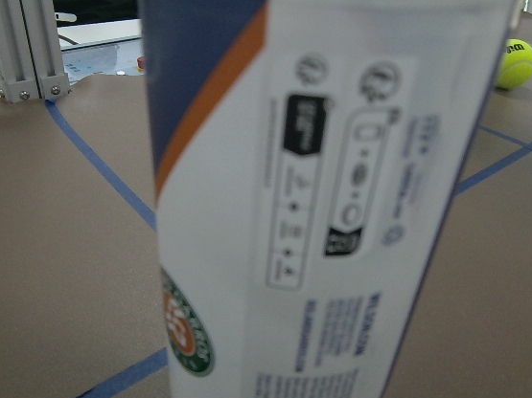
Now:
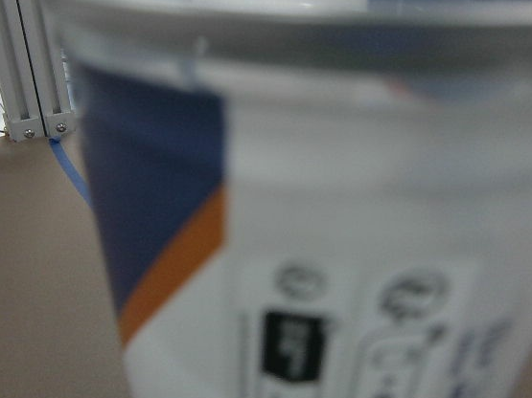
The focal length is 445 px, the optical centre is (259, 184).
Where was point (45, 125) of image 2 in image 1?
[40, 87]
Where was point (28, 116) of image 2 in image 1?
[23, 78]
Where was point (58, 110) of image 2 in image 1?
[53, 73]
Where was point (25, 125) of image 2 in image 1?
[20, 87]
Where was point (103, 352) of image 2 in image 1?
[111, 279]
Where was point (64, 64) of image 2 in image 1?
[58, 28]
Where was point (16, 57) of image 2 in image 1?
[12, 20]
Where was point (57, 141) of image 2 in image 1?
[53, 102]
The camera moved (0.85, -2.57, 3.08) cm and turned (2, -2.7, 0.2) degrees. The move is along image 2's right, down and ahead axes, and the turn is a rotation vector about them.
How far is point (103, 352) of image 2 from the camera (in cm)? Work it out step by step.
Same point in image 1: (111, 279)
Lens distortion: small
Corrected for the turn = (111, 279) rotated by (-2, 2.7, -0.2) degrees = (133, 294)
Shift in y = 294 - 352 = -58 px
Pixels from centre = 294 - 184 = 110 px
Depth = (focal length * move down - pixels from centre * move ahead) / shift = (445 * (-2.57) - 110 * 3.08) / (-58) = (-1143.65 - 338.8) / (-58) = -1482.45 / (-58) = 25.6 cm
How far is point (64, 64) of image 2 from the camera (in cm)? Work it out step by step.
Same point in image 1: (58, 28)
Lens distortion: small
Corrected for the turn = (58, 28) rotated by (-2, 2.7, -0.2) degrees = (84, 49)
Shift in x = 84 - 64 = 20 px
Pixels from centre = 84 - 259 = -175 px
Depth = (focal length * move right - pixels from centre * move ahead) / shift = (445 * 0.85 - (-175) * 3.08) / 20 = (378.25 - (-539)) / 20 = 917.25 / 20 = 45.9 cm
